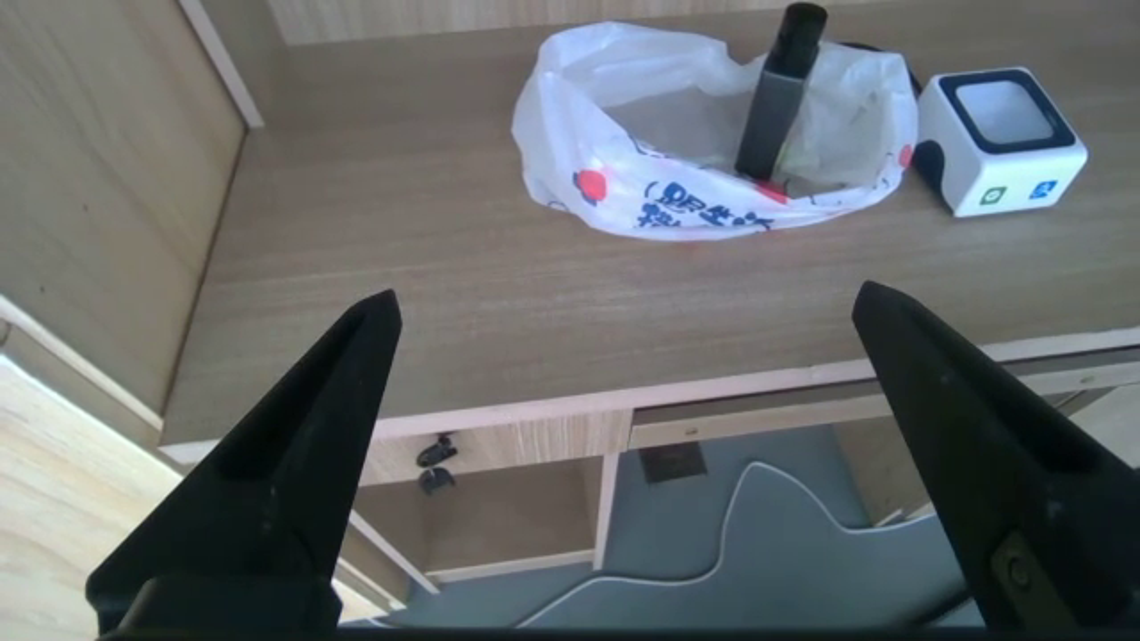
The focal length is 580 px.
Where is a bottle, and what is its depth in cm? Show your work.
Pixel: (781, 89)
Endpoints: (757, 83), (803, 98)
Size in the image = √((803 - 757)² + (98 - 83)²) = 48 px
True size ≈ 3.6 cm
Depth = focal length · true size / size in the image = 580 · 3.6 / 48 = 43.5 cm
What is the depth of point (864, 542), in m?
1.022
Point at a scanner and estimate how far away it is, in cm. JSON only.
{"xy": [1007, 137], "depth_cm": 45.6}
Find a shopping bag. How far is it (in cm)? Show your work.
Pixel: (588, 161)
Endpoints: (514, 119), (911, 158)
Size in the image = √((911 - 514)² + (158 - 119)²) = 399 px
True size ≈ 30.3 cm
Depth = focal length · true size / size in the image = 580 · 30.3 / 399 = 44.0 cm
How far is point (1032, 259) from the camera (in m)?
0.462
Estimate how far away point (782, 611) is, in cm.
96.9
